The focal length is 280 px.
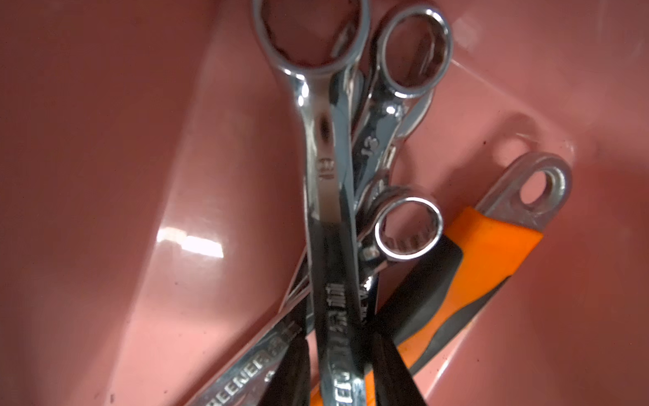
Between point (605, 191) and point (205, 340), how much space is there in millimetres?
148

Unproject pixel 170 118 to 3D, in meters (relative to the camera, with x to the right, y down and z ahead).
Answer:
(-0.041, -0.021, 0.076)

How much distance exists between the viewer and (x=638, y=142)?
7.7 cm

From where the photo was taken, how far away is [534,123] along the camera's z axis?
3.63 inches

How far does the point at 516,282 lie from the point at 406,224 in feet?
0.193

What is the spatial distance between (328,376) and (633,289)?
9.5 centimetres

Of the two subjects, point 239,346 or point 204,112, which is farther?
point 239,346

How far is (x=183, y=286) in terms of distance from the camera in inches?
3.73

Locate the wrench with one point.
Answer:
[328, 177]

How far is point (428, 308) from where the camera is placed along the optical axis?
0.282ft

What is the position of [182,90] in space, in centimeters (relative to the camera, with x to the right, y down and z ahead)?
(-3.7, -2.8, 7.5)

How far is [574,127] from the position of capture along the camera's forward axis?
0.090m

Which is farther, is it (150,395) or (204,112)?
(150,395)

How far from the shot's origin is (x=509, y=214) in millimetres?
81

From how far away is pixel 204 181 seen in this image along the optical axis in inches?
3.32

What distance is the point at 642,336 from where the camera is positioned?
0.073m

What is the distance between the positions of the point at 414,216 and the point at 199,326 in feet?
0.269

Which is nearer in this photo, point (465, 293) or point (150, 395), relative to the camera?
point (465, 293)
